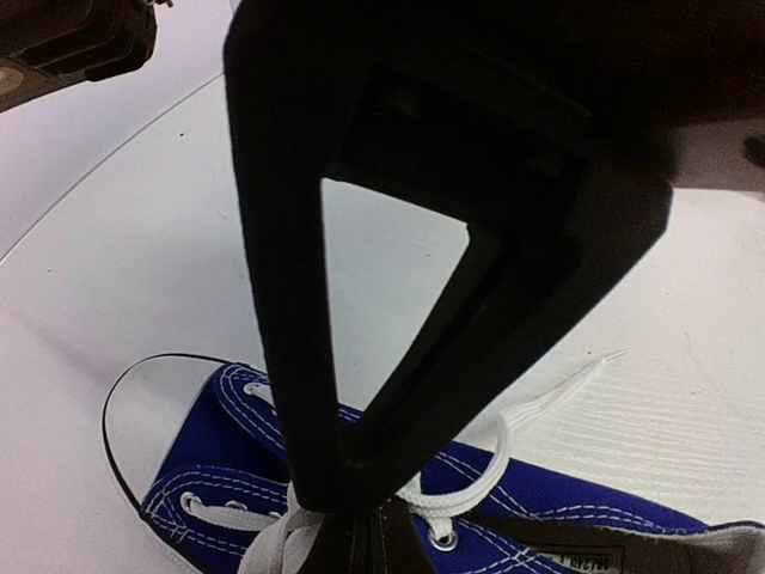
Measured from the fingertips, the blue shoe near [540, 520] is 0.049 m away.
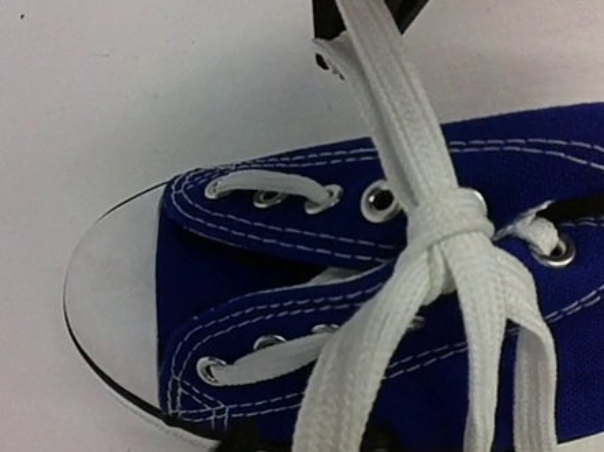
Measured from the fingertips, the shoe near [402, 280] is 0.048 m away.
